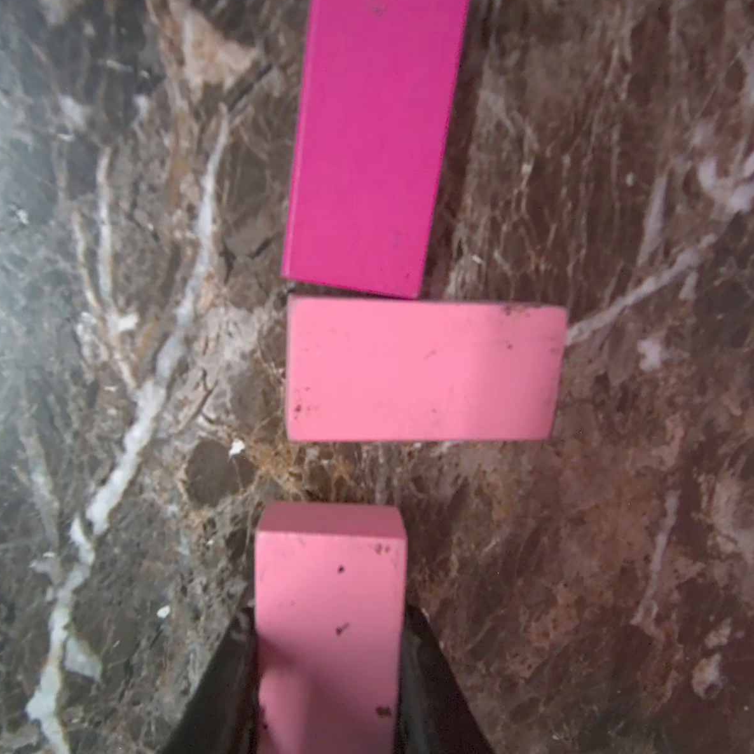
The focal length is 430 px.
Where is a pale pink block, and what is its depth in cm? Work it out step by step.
Pixel: (329, 551)
Opposite edges: (256, 628), (401, 628)
Span in the image = 401 − 256 = 145 px
True span ≈ 2.8 cm
Depth = focal length × true span ÷ span in the image = 430 × 2.8 ÷ 145 = 8.3 cm
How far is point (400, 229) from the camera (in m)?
0.086
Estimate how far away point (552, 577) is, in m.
0.126
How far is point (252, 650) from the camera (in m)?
0.083
